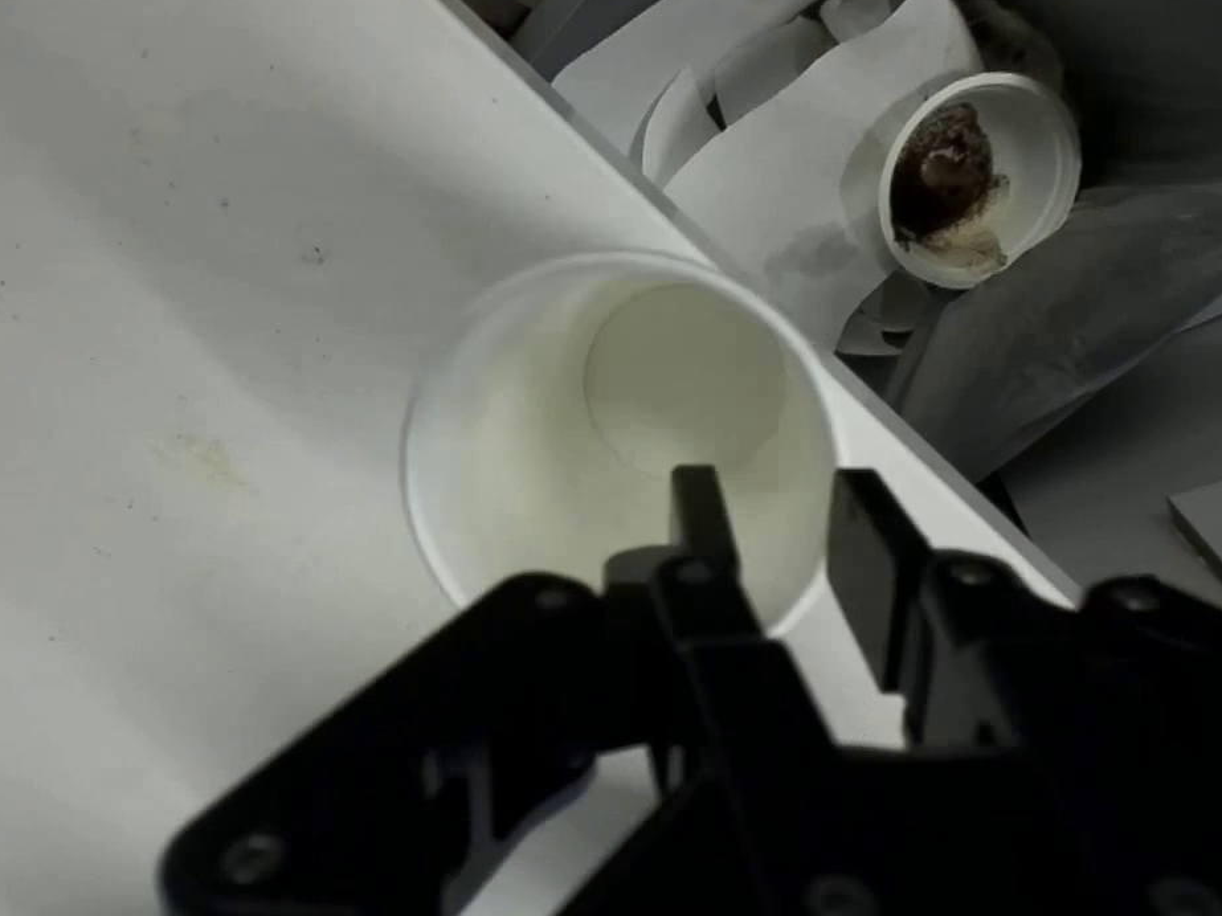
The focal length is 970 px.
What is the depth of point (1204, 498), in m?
0.48
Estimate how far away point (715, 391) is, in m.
0.29
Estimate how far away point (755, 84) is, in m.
0.76
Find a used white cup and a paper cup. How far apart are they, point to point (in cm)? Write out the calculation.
Used white cup: at (625, 371), depth ≈ 29.5 cm
Paper cup: at (1026, 119), depth ≈ 71.6 cm
Offset across the image ≈ 37.7 cm
Depth offset = 71.6 − 29.5 = 42.1 cm
Distance = √(offset across the image² + depth offset²) = √(37.7² + 42.1²) = 56.5 cm
